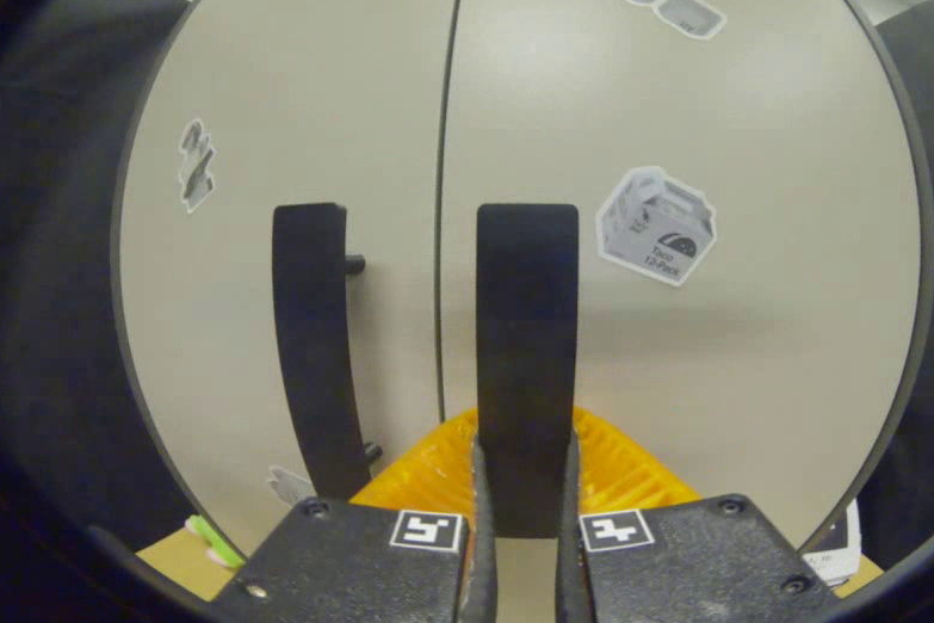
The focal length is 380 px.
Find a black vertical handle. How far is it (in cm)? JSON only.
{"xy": [530, 233], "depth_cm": 10.0}
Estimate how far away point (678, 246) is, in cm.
12.7
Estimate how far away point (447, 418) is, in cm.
13.5
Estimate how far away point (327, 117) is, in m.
0.134
